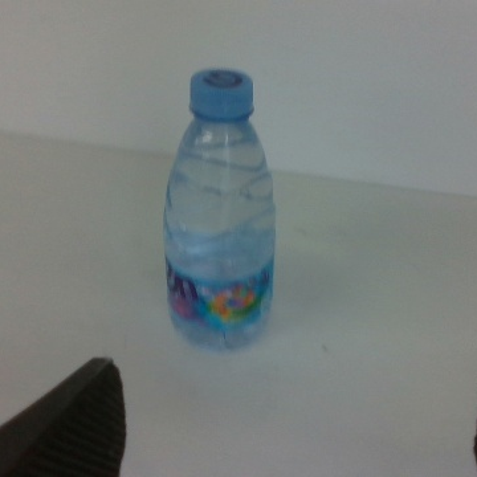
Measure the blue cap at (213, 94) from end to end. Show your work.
Real size ≈ 3.1 cm
Endpoints: (191, 94), (252, 94)
Apparent size = 252 - 191 = 61 px
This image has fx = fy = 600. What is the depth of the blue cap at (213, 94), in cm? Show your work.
Depth = focal length × real size / apparent size = 600 × 3.1 / 61 = 30.5 cm
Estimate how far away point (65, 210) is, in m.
0.502
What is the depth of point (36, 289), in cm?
41.8
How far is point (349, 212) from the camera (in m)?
0.535
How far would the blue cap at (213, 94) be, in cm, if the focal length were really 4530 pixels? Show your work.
Depth = focal length × real size / apparent size = 4530 × 3.1 / 61 = 230.2 cm
